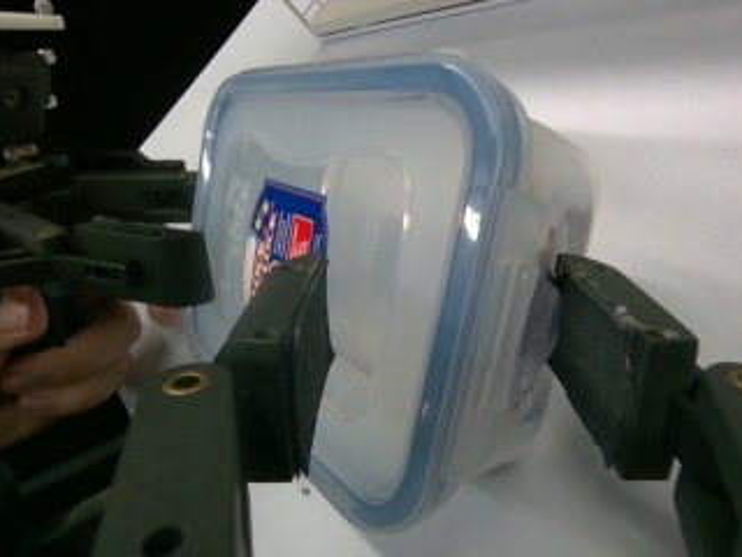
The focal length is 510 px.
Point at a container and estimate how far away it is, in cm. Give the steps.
Position in the image: (383, 165)
Opposite edges: (354, 521), (412, 56)
Span in pixels = sqrt((412 - 354)^2 + (521 - 56)^2) = 469 px
True span: about 9.0 cm
Distance from the camera = focal length * true span / span in pixels = 510 * 9.0 / 469 = 9.8 cm
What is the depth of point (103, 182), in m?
0.195
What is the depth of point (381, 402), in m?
0.097
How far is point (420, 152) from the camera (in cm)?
9.0
